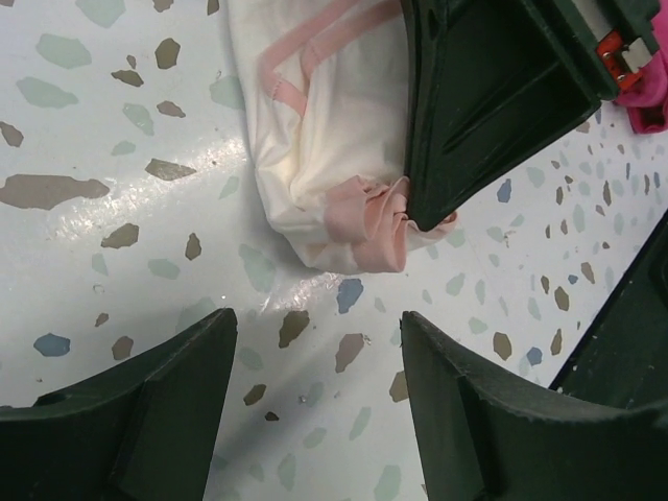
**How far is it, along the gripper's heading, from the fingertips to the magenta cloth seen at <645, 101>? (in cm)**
Roughly 22.7 centimetres ahead of the tips.

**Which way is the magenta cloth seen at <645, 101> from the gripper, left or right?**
Should be right.

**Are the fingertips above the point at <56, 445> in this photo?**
Yes.

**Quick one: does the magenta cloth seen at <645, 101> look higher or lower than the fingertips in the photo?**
The magenta cloth seen at <645, 101> is higher in the photo.

